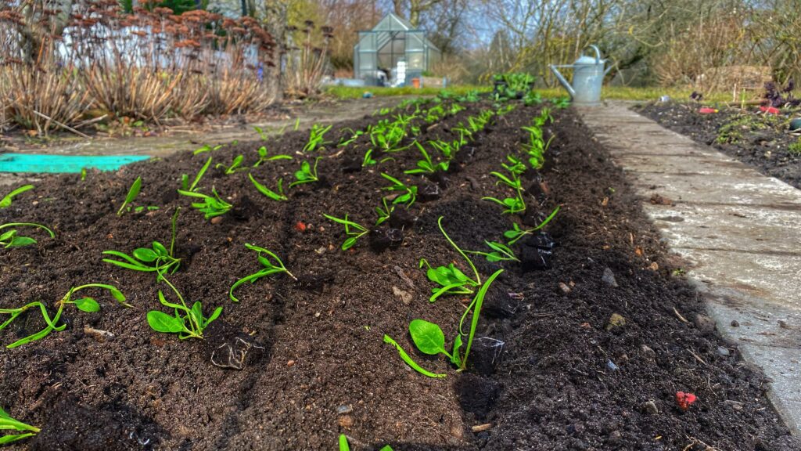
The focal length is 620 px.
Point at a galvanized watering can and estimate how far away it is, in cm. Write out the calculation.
Position in the image: (585, 77)
Endpoints: (573, 102), (598, 47)
Size in the image = sqrt((598 - 573)**2 + (102 - 47)**2) = 60 px
Real size ~ 42.8 cm
Depth = focal length * real size / size in the image = 620 * 42.8 / 60 = 442.3 cm
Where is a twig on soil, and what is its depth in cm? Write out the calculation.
Position in the image: (61, 124)
Endpoints: (30, 110), (90, 138)
Size in the image = sqrt((90 - 30)**2 + (138 - 110)**2) = 66 px
Real size ~ 28.9 cm
Depth = focal length * real size / size in the image = 620 * 28.9 / 66 = 271.5 cm
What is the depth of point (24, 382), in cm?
120.3
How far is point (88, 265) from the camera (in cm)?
142.4
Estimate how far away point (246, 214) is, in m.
1.590
